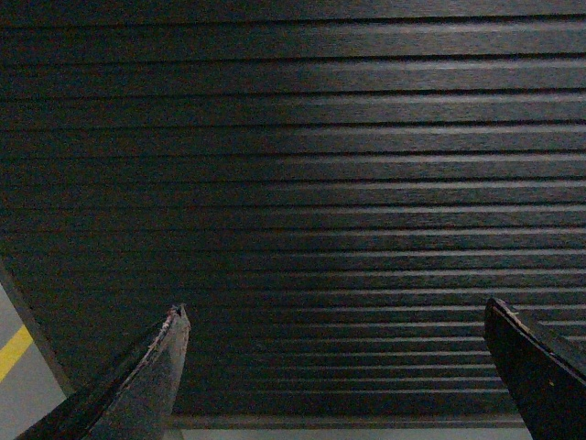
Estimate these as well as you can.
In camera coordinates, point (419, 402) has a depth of 442mm.
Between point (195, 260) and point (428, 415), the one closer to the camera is point (195, 260).
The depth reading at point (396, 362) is 411mm.
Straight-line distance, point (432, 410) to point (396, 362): 97mm.
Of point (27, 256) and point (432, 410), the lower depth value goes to point (27, 256).
